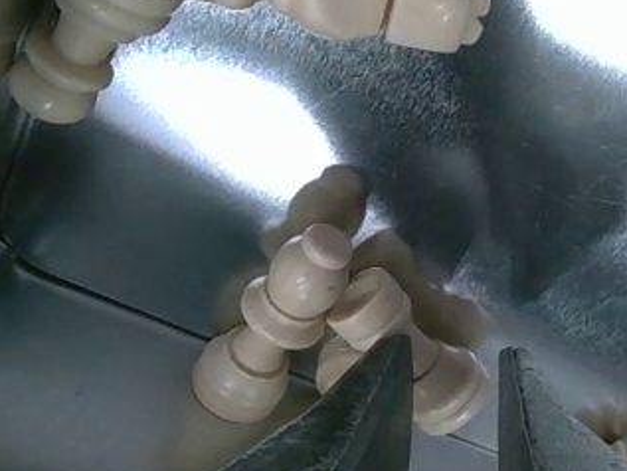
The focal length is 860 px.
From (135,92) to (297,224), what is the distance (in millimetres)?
34

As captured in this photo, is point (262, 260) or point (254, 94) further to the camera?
point (262, 260)

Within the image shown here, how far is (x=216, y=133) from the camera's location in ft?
0.48

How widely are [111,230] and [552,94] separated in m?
0.08

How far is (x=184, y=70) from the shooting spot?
0.14 metres

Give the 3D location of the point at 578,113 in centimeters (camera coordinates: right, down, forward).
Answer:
(4.3, -2.0, 13.3)

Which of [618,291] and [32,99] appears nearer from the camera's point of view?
[32,99]

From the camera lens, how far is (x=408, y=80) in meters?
0.13

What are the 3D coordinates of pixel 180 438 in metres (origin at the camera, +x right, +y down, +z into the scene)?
(-0.022, 0.035, 0.157)

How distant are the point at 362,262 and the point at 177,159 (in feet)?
0.12

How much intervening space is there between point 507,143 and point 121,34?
61mm

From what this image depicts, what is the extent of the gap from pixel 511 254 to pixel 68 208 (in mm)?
77

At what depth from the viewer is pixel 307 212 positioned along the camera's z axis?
151 mm

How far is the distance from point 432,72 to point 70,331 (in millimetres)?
79

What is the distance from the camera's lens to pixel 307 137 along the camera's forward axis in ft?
0.47

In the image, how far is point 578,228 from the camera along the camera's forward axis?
147mm

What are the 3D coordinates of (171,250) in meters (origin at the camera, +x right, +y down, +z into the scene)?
(-0.024, 0.003, 0.161)

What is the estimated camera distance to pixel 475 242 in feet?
0.50

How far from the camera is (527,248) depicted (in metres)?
0.15

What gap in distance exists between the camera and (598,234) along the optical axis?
14.7cm
